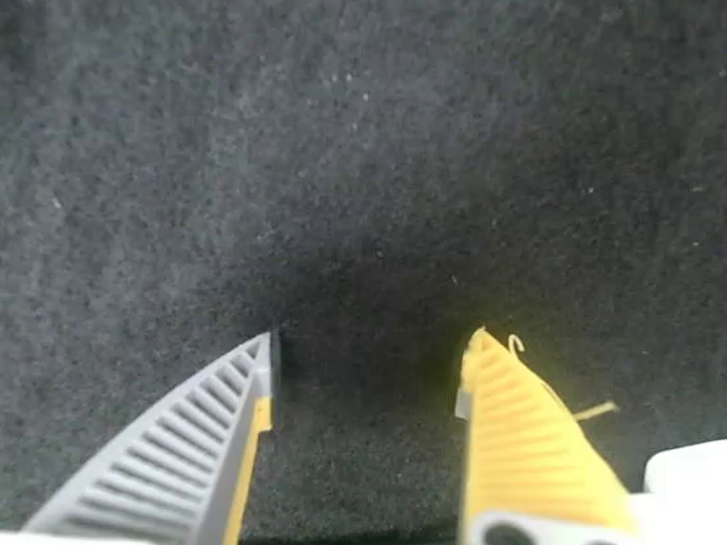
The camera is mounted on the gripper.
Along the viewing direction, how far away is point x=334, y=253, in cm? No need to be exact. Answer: 11 cm
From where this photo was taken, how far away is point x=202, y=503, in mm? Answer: 76 mm
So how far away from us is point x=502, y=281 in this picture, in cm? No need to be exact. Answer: 12 cm
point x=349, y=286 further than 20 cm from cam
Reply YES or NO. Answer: NO
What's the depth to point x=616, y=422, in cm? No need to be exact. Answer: 13 cm
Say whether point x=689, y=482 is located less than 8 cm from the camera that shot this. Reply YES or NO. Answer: NO
